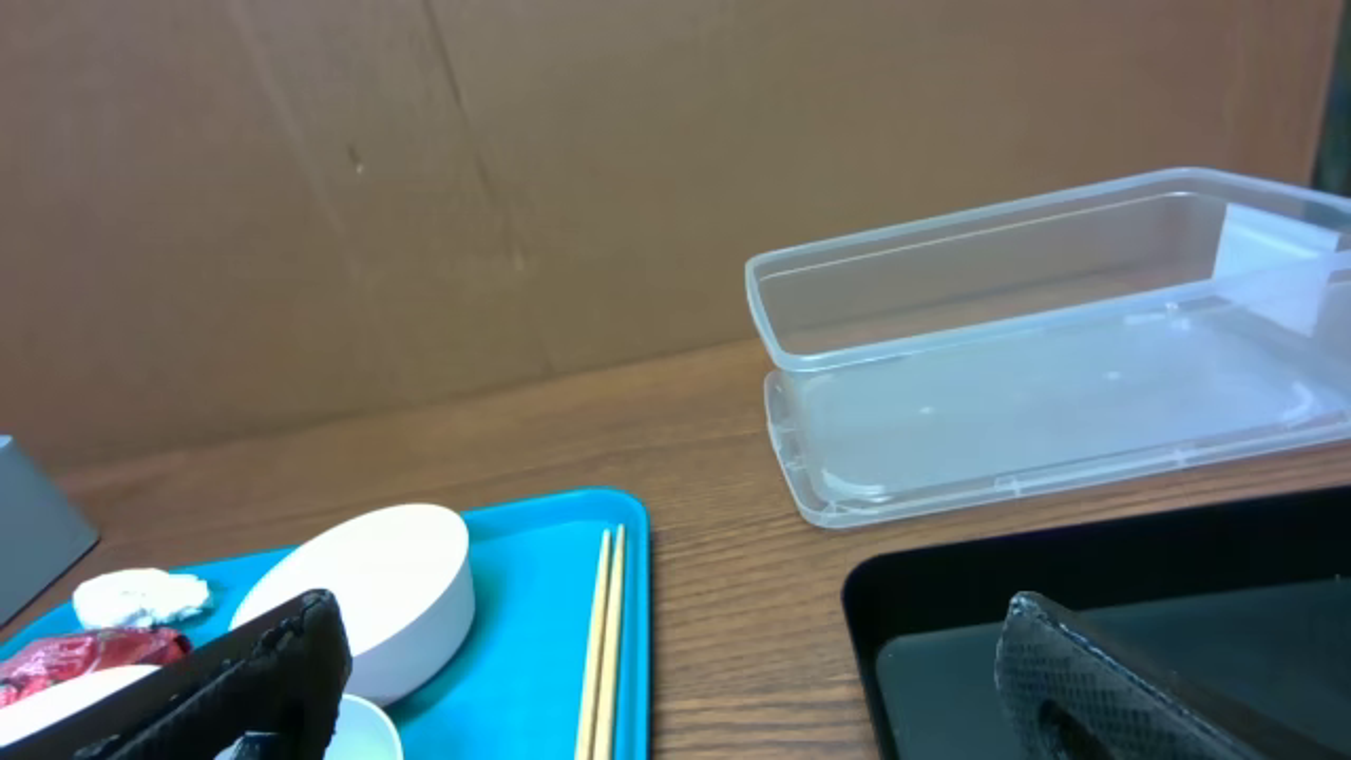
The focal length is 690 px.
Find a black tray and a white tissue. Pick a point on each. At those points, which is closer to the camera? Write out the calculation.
Black tray: pixel (1246, 560), depth ≈ 28.3 cm
White tissue: pixel (142, 598), depth ≈ 41.7 cm
Depths: 28.3 < 41.7
Answer: black tray
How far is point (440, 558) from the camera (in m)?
0.36
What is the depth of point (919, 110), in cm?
55.0
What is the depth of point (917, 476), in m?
0.39
